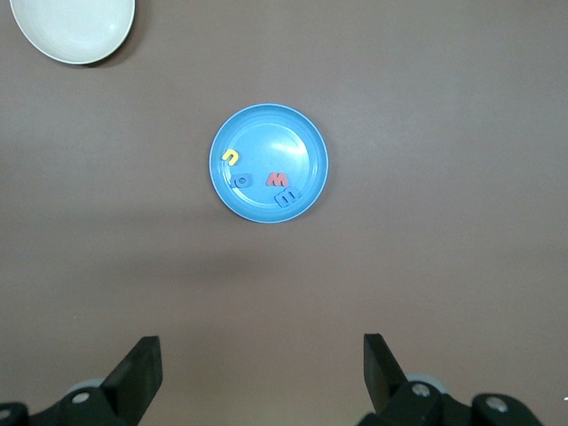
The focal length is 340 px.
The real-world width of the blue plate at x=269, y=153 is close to 20 centimetres.
